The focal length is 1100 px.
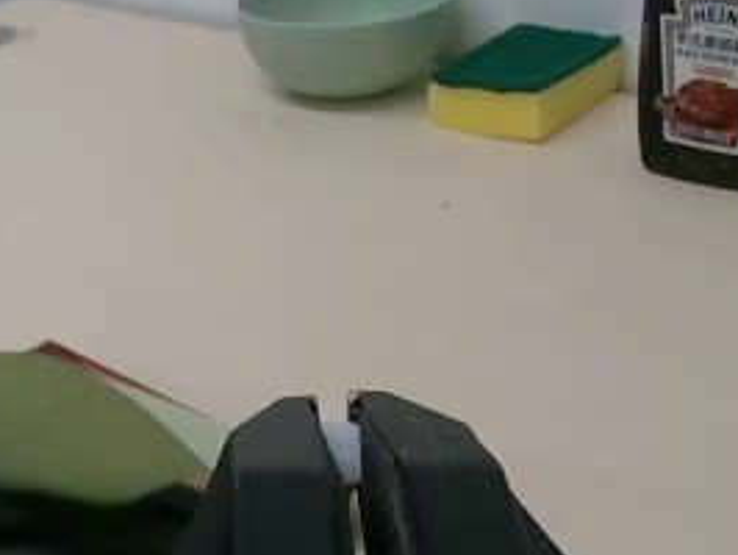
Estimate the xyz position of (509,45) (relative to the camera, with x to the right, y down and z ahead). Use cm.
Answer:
(8.1, -13.6, 65.9)

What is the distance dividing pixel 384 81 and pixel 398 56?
0.68 inches

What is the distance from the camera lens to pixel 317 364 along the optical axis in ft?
1.364

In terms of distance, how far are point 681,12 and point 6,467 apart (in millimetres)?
442

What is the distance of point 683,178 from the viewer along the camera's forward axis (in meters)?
0.546

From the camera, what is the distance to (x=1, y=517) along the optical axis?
0.161 metres

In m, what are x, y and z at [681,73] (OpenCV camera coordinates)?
(0.145, -0.095, 0.535)

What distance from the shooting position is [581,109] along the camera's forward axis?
24.85 inches

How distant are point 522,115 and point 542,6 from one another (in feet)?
0.384

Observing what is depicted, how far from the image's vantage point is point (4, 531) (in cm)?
16.0

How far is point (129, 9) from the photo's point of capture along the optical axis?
90.2 centimetres

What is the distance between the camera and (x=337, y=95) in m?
0.680

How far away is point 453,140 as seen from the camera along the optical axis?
61.5 centimetres

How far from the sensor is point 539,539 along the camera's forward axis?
75 mm

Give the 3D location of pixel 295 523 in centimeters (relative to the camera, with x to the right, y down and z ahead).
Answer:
(-0.5, 1.6, 7.2)
